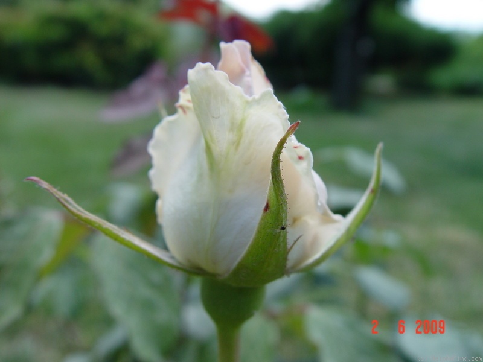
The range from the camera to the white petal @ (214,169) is 11 centimetres.
